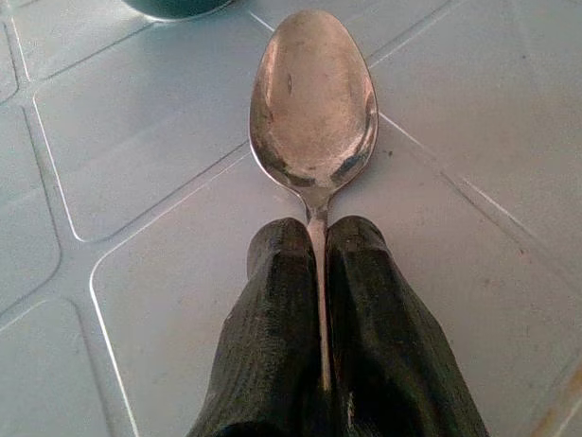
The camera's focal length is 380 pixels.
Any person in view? no
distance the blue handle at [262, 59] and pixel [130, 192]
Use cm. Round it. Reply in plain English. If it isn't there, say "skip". skip
